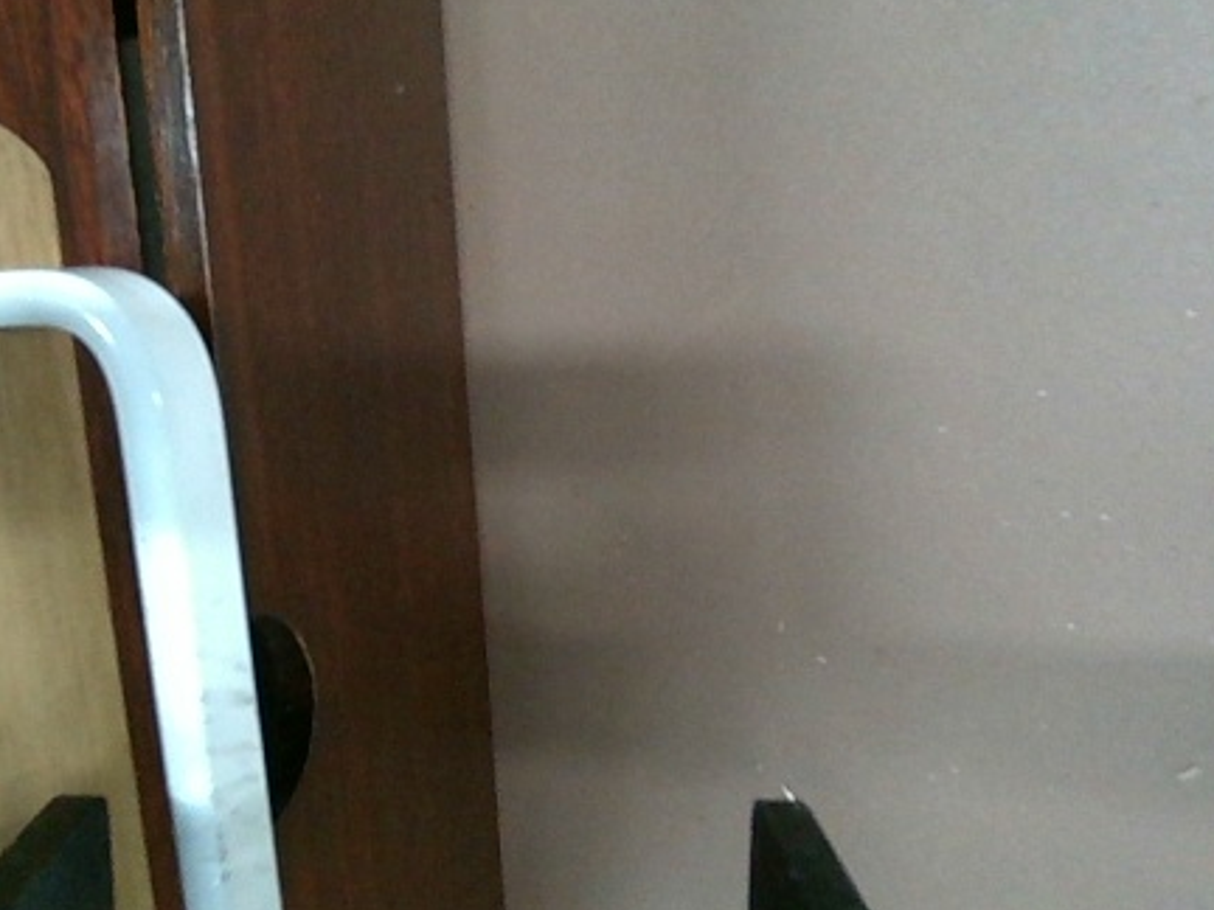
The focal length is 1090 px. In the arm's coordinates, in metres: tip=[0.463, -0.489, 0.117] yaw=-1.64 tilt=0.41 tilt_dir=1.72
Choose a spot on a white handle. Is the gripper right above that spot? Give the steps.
White handle: pixel (130, 321)
Going straight down, the gripper lands at: (648, 605)
Offset right in the picture: about -0.029 m
Offset up in the picture: about 0.082 m
Picture right, in the arm's axes = (cos(yaw), sin(yaw)) = (cos(-1.64), sin(-1.64)) = (-0.069, -0.998)
Picture up, in the arm's axes = (-sin(yaw), cos(yaw)) = (0.998, -0.069)
Move = offset right * picture right + offset up * picture up = -0.029 * (-0.069, -0.998) + 0.082 * (0.998, -0.069) = (0.084, 0.023) m
Target = tip + move = (0.463, -0.489) + (0.084, 0.023) = (0.547, -0.466) m
Length of the move = sqrt(0.084^2 + 0.023^2) = 0.087 m
Lined up (within 0.02 m)? 0.087 >= 0.02, so no
